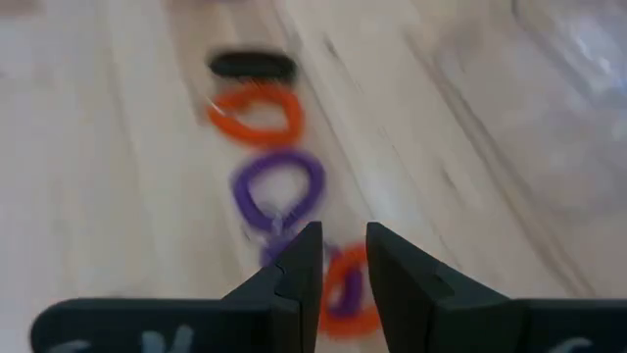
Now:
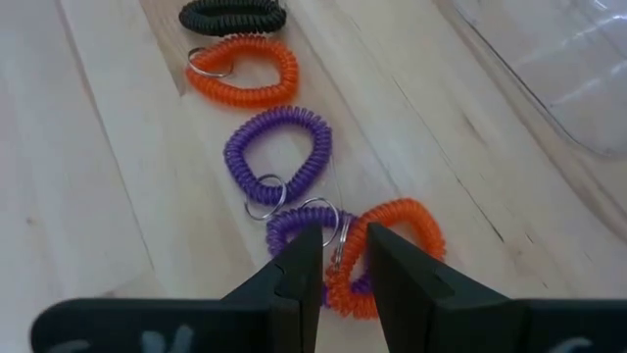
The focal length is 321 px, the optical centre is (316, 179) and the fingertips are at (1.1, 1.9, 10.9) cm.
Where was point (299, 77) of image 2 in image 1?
[303, 122]
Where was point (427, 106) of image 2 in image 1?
[412, 159]
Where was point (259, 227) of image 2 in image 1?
[253, 249]
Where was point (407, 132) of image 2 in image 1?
[392, 180]
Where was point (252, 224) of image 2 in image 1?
[247, 245]
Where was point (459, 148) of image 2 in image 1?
[437, 199]
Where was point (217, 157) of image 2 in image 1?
[223, 183]
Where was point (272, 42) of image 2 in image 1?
[283, 90]
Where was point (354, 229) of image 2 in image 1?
[337, 257]
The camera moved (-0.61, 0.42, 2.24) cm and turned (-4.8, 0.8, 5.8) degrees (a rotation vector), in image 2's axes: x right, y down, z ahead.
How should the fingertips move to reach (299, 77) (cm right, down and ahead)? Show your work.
Match in image 1: (303, 122)
Lens distortion: small
With the camera's turn undone = (303, 122) rotated by (4.8, -0.8, -5.8) degrees = (291, 96)
Shift in y = 96 − 77 = 19 px
Pixels from centre = 96 − 179 = -83 px
Depth = (focal length × move down − pixels from centre × move ahead) ÷ shift = (321 × 0.42 − (-83) × 2.24) ÷ 19 = (134.82 − (-185.92)) ÷ 19 = 320.74 ÷ 19 = 16.9 cm
Right of the camera = (x − centre x) × depth ÷ focal length = (299 − 316) × 16.9 ÷ 321 = -0.9 cm
Down from the camera = (y − centre y) × depth ÷ focal length = (77 − 179) × 16.9 ÷ 321 = -5.4 cm
Offset = (right, down, depth) − fingertips = (-0.9, -5.4, 16.9) − (1.1, 1.9, 10.9) = (-2.0, -7.3, 6.0) cm
Is that point where the fingertips would close? no
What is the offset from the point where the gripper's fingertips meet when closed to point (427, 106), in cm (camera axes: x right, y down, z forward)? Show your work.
Match in image 1: (412, 159)
Lens distortion: small
With the camera's turn undone = (412, 159) rotated by (4.8, -0.8, -5.8) degrees = (404, 123)
Shift in x = 404 − 427 = -23 px
Pixels from centre = 404 − 316 = 88 px
Depth = (focal length × move right − pixels from centre × move ahead) ÷ shift = (321 × (-0.61) − 88 × 2.24) ÷ (-23) = (-195.81 − 197.12) ÷ (-23) = -392.93 ÷ (-23) = 17.1 cm
Right of the camera = (x − centre x) × depth ÷ focal length = (427 − 316) × 17.1 ÷ 321 = 5.9 cm
Down from the camera = (y − centre y) × depth ÷ focal length = (106 − 179) × 17.1 ÷ 321 = -3.9 cm
Offset = (right, down, depth) − fingertips = (5.9, -3.9, 17.1) − (1.1, 1.9, 10.9) = (4.8, -5.8, 6.2) cm
Is that point where the fingertips would close? no
